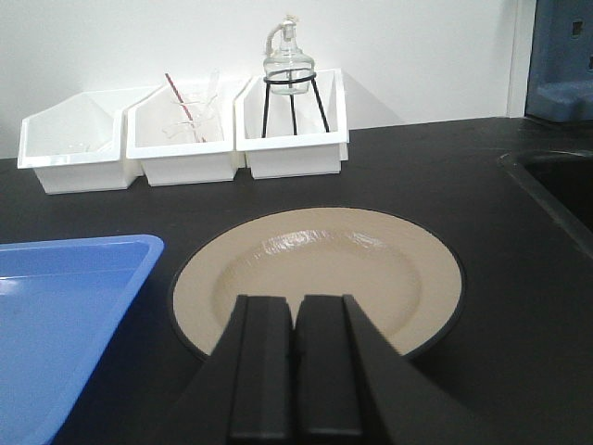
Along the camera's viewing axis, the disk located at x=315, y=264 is 16.1 inches out.
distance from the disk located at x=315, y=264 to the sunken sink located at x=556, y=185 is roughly 13.6 inches
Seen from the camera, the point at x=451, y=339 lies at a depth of 13.7 inches.
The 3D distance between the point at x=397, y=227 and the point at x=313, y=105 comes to 16.1 inches.
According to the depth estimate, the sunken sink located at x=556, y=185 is 22.1 inches from the camera.
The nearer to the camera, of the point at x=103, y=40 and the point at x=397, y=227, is the point at x=397, y=227.
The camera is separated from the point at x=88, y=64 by 32.0 inches.
